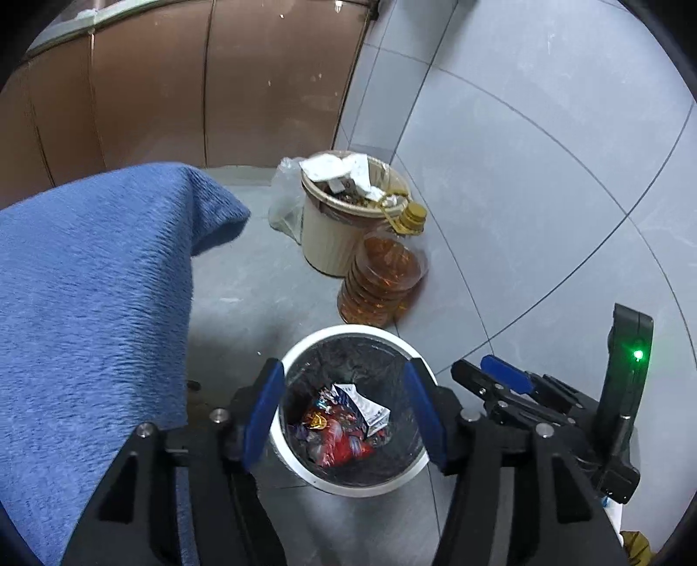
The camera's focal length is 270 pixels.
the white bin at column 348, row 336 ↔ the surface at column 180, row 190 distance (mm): 295
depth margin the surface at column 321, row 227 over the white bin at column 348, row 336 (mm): 227
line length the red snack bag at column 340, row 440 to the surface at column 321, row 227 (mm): 462
